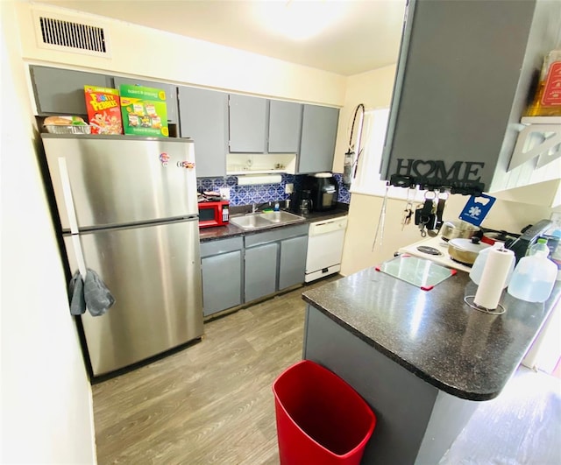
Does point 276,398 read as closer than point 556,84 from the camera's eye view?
No

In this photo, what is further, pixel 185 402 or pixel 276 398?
pixel 185 402

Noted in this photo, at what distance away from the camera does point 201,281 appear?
6.90 feet

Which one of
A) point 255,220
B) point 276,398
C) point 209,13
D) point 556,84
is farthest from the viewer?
point 255,220

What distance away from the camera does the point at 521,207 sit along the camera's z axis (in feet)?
5.99

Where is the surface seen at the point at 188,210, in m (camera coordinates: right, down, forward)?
(-0.66, -0.16, 1.88)

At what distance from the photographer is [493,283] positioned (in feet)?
3.65

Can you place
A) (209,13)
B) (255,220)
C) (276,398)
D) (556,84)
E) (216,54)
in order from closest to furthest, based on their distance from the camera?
(556,84) → (276,398) → (209,13) → (216,54) → (255,220)

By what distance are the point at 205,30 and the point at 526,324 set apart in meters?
2.56

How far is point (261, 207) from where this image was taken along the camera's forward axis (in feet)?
10.2

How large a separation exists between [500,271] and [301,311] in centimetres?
190

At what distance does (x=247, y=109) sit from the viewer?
2.44m

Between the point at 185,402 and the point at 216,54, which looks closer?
the point at 185,402

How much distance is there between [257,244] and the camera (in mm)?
2531

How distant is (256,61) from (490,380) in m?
2.69

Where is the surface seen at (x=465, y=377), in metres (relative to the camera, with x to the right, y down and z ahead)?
(0.56, 0.44, 0.80)

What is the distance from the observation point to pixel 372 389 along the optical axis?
3.37 ft

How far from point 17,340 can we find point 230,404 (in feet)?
4.84

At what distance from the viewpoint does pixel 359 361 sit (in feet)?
3.47

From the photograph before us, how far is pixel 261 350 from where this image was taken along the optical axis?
7.10ft

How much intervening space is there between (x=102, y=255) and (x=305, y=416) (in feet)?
4.80

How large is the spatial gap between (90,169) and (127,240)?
46 centimetres

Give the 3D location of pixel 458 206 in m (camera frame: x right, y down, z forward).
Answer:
(1.41, -0.21, 2.08)
